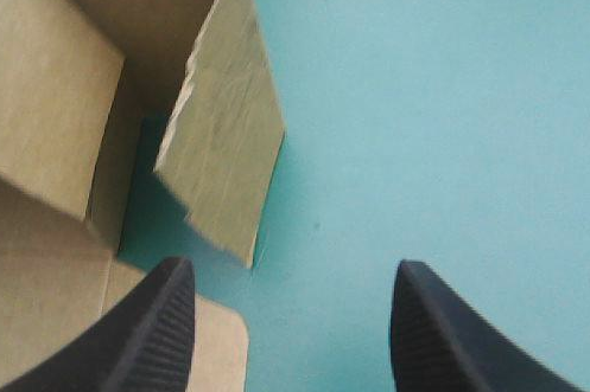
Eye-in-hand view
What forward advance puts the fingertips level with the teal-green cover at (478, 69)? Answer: 30.2 cm
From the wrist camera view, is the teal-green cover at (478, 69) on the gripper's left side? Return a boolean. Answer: False
